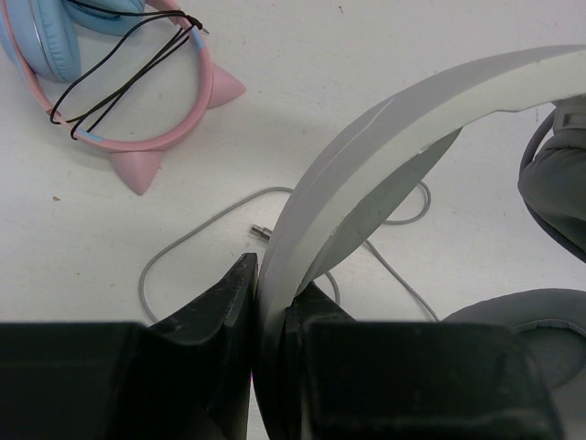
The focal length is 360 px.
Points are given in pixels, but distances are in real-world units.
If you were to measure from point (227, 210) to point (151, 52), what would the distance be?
199mm

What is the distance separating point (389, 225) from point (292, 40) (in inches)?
10.11

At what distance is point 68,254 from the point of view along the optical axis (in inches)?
14.13

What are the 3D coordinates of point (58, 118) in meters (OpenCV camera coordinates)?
(-0.219, -0.101, 0.341)

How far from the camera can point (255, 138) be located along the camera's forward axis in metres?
0.42

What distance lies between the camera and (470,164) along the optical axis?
47.4 cm

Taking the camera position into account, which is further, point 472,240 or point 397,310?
point 472,240

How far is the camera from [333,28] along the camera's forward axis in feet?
1.50

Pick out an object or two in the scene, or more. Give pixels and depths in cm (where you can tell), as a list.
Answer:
- pale headband (412, 119): 7.5 cm
- thin grey cable (179, 240)

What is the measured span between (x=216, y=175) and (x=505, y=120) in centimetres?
40.6

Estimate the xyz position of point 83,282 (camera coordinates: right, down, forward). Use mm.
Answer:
(-203, 59, 358)

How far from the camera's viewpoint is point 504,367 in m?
0.03

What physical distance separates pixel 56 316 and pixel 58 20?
0.28 m

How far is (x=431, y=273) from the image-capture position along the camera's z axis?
0.44 metres

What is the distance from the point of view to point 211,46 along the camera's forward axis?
42.0cm

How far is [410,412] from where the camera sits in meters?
0.03

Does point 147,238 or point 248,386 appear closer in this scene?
point 248,386

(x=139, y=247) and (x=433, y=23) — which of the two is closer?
(x=139, y=247)
